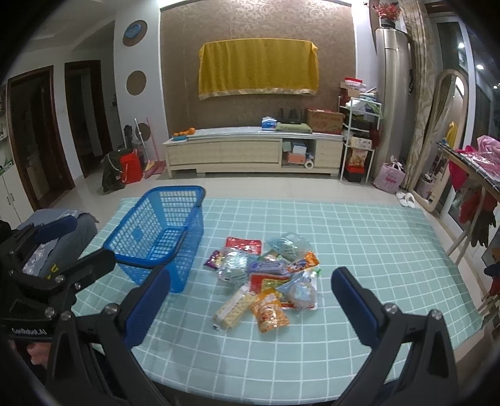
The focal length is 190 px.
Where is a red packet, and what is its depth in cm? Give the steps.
Pixel: (254, 245)
Edge pixels: (225, 241), (261, 248)
Size in pixels = √((261 − 225)² + (248 − 241)²) = 37 px
Real size ≈ 9.1 cm
Distance = focal length × real size / size in pixels = 190 × 9.1 / 37 = 46.7 cm
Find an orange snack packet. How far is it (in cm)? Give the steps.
Pixel: (309, 259)
Edge pixels: (288, 270), (316, 256)
Size in pixels = √((316 − 288)² + (270 − 256)²) = 31 px
Real size ≈ 6.1 cm
Distance = focal length × real size / size in pixels = 190 × 6.1 / 31 = 37.4 cm
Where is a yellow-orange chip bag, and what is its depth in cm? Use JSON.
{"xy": [266, 309], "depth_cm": 31.5}
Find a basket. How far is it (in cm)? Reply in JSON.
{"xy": [162, 230], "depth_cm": 52.4}
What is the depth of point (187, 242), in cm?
36.4
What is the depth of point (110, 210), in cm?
143.1
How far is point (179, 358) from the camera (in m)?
0.243
